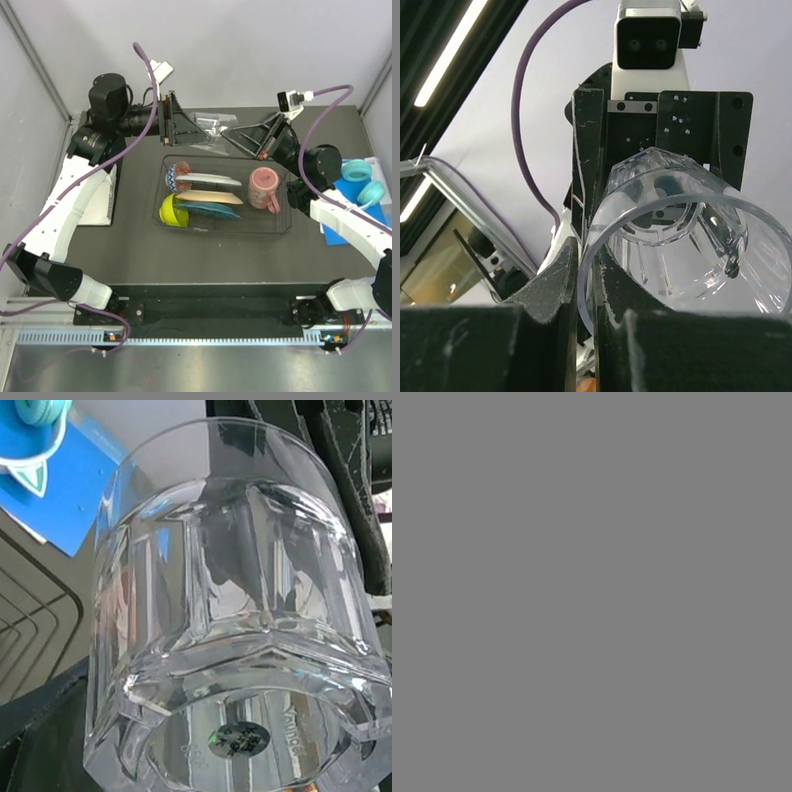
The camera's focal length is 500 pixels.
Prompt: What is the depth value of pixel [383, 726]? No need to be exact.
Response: 9 centimetres

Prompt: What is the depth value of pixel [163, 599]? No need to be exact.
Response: 10 centimetres

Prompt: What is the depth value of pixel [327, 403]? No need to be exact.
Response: 18 centimetres

